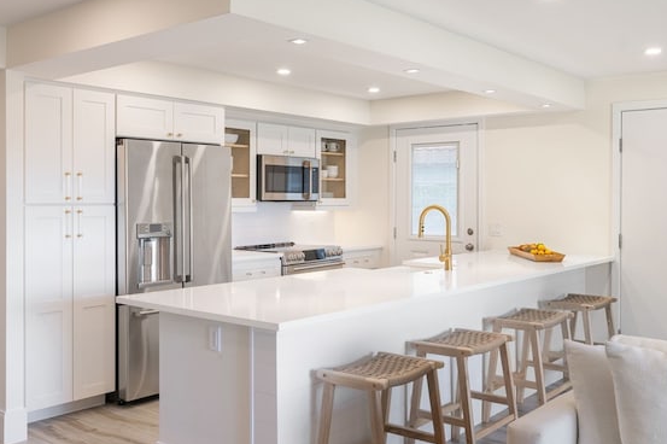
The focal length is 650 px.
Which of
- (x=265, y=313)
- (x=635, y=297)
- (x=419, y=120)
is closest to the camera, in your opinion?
(x=265, y=313)

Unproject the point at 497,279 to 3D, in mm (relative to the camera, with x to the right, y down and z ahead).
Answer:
(922, 322, 3639)

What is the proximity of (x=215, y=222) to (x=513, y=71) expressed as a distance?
2357mm

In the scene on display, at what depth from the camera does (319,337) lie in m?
2.85

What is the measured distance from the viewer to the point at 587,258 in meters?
4.97

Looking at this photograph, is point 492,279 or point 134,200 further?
point 134,200

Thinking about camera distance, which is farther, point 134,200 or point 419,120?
point 419,120

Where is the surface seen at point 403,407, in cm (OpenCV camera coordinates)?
(36, 94, 331)

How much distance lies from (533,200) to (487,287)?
210 centimetres

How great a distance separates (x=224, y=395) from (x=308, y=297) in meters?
0.56

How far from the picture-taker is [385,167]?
21.6 feet

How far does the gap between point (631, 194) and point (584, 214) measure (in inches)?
15.6

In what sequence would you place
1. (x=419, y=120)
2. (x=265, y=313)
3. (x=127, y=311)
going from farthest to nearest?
(x=419, y=120) → (x=127, y=311) → (x=265, y=313)

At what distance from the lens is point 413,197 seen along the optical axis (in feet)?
20.9

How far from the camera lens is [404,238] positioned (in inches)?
253

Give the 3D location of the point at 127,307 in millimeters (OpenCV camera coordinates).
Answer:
(-1348, 556, 4306)

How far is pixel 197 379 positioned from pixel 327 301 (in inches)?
27.1

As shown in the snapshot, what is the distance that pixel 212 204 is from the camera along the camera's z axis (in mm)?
4793

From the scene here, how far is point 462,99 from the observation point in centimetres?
577

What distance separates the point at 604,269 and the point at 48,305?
4117 mm

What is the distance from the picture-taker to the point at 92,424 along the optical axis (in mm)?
4021

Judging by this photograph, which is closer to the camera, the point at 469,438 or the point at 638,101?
the point at 469,438

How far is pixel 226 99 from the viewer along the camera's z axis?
16.4ft
